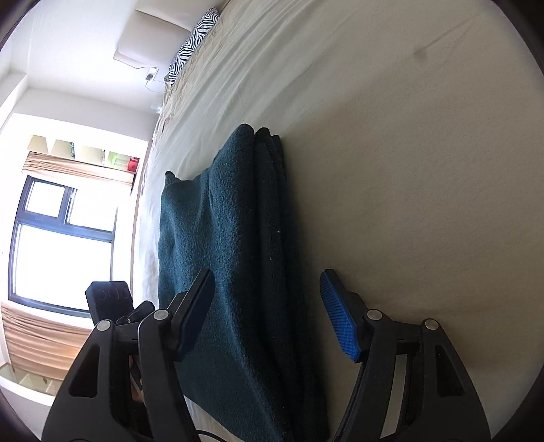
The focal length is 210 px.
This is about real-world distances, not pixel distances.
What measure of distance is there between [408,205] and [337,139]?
2.47 inches

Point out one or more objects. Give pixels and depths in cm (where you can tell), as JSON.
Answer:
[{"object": "garment", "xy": [221, 245], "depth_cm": 15.1}, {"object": "zebra-print pillow", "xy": [194, 44], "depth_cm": 93.4}, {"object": "bed", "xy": [425, 170], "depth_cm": 7.8}, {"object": "bright window", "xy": [58, 248]}]

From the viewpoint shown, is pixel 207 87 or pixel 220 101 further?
pixel 207 87

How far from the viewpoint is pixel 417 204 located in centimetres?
8.0

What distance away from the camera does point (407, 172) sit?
0.279ft

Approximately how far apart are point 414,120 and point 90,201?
324.9 cm

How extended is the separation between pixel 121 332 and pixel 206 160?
0.856 ft

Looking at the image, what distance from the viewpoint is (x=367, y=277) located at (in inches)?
3.72

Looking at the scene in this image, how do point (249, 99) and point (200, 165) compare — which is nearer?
point (249, 99)

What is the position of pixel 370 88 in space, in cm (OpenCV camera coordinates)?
(6.6, -8.4, 10.4)

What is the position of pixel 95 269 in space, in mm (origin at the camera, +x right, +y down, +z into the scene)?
(-2173, 640, 1934)

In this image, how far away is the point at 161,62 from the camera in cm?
124.5

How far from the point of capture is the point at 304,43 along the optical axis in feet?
0.525

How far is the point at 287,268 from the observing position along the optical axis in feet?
0.427

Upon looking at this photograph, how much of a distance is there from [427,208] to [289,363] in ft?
0.379

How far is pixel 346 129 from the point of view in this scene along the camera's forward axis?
11.7 cm

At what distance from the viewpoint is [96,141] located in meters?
1.684

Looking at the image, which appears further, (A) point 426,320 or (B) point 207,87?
(B) point 207,87
